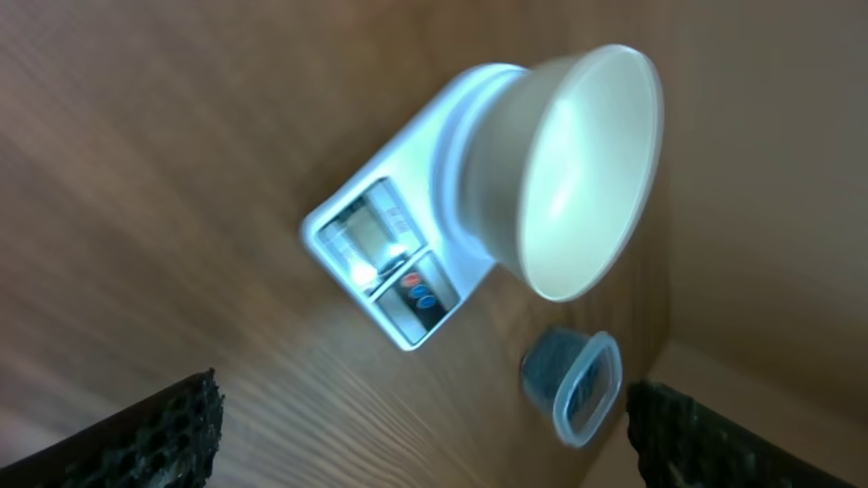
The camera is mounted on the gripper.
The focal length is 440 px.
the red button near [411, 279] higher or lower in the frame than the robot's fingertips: higher
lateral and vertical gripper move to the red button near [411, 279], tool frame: 17 millimetres to the left, 92 millimetres down
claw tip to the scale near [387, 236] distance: 202 millimetres
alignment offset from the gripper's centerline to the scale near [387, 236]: 31 millimetres to the left, 51 millimetres down
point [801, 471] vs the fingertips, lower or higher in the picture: lower
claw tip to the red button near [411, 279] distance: 227 millimetres
